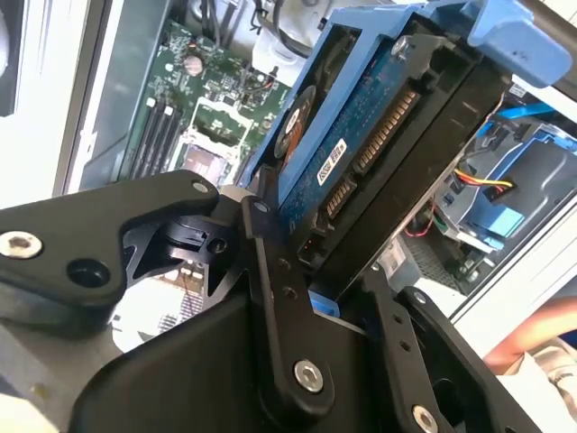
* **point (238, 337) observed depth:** 3 inches
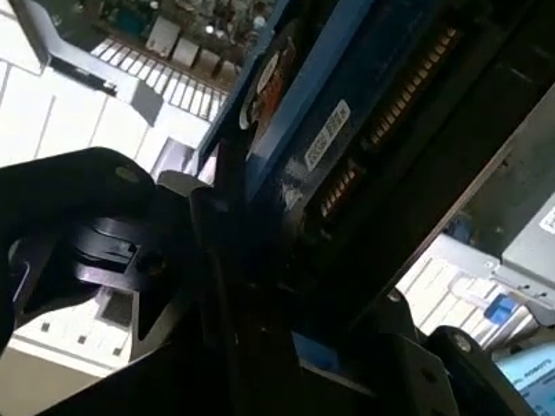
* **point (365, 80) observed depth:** 4 inches
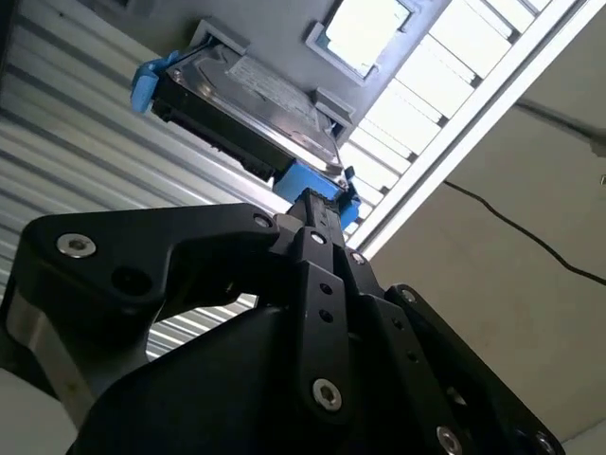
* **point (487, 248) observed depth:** 53 inches
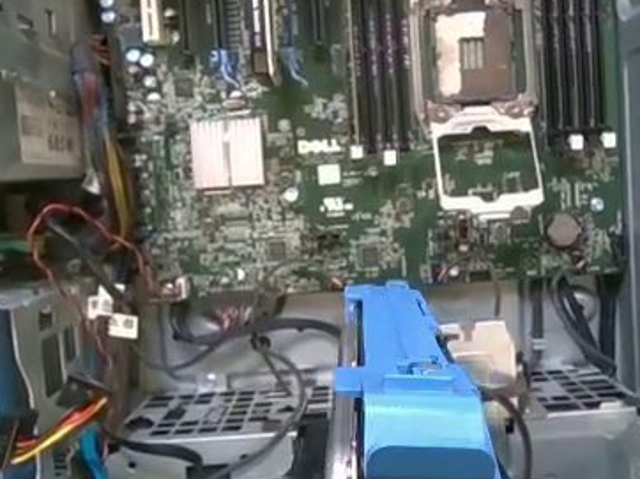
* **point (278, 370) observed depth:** 19 inches
